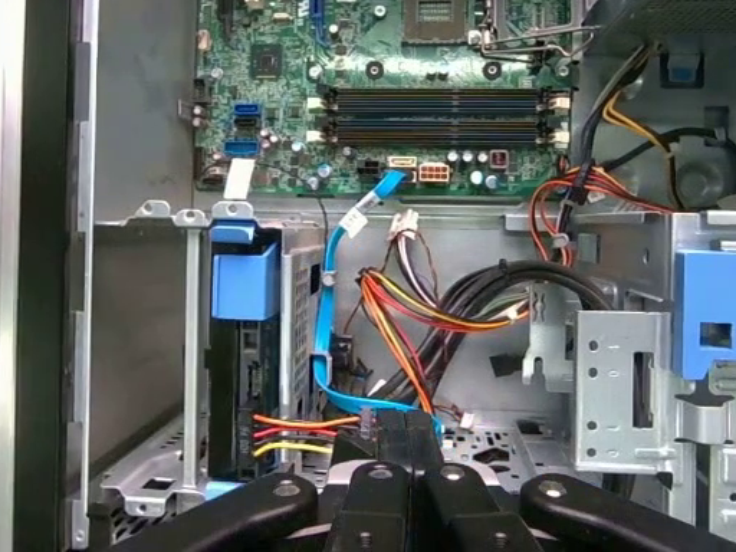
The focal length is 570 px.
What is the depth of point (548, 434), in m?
0.360
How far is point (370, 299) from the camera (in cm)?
32.1
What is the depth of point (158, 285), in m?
0.340
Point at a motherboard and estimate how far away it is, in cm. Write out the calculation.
Pixel: (390, 16)
Edges: (200, 29), (581, 29)
Size in pixels = 581 - 200 = 381 px
True size: about 24.2 cm
Distance = focal length * true size / size in pixels = 570 * 24.2 / 381 = 36.2 cm
